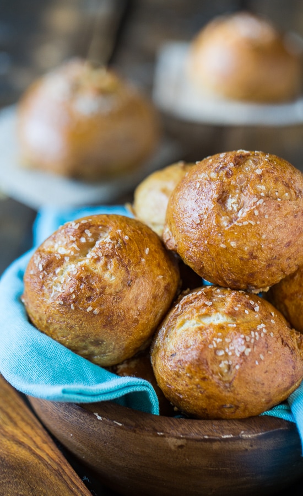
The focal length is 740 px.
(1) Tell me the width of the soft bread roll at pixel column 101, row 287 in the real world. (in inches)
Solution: about 2.9 in
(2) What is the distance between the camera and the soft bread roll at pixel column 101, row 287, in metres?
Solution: about 0.365 m
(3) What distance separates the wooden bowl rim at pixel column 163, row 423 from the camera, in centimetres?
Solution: about 34.7 cm
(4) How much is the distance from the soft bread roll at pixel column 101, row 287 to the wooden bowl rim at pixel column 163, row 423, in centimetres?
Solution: about 7.2 cm
